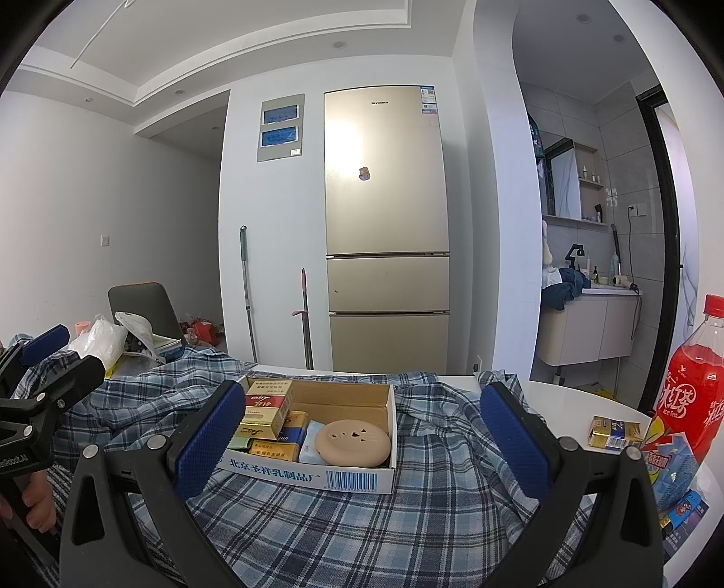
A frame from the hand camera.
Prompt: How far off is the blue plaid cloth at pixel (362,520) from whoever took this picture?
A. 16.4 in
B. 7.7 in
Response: B

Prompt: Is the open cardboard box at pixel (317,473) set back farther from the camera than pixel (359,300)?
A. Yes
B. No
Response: B

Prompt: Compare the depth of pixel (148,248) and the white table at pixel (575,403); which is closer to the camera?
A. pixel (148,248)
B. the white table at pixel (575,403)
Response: B

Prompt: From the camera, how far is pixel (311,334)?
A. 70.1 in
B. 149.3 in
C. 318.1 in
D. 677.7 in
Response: A

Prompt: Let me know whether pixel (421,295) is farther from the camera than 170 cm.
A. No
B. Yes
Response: A

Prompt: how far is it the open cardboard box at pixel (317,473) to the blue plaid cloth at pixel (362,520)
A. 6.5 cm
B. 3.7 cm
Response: A

